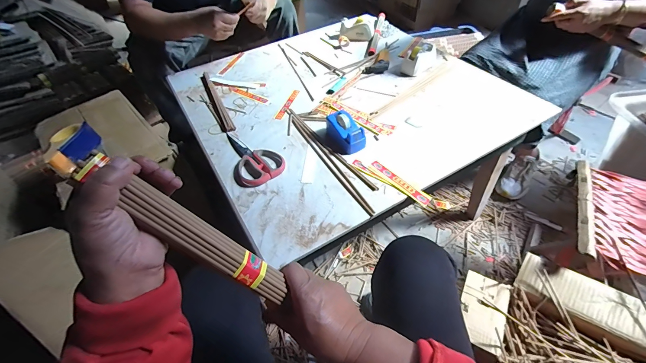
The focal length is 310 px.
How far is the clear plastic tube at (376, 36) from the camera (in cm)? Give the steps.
Edge pixels: (382, 12), (370, 56)
Actual size ≈ 15.7 cm
Apparent size = √((382 - 370)² + (56 - 12)²) = 46 px
Depth = focal length · actual size / apparent size = 310 · 15.7 / 46 = 105.8 cm
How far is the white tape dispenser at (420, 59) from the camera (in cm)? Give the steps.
Edge pixels: (400, 71), (436, 48)
Actual size ≈ 12.5 cm
Apparent size = √((436 - 400)² + (71 - 48)²) = 43 px
Depth = focal length · actual size / apparent size = 310 · 12.5 / 43 = 90.1 cm
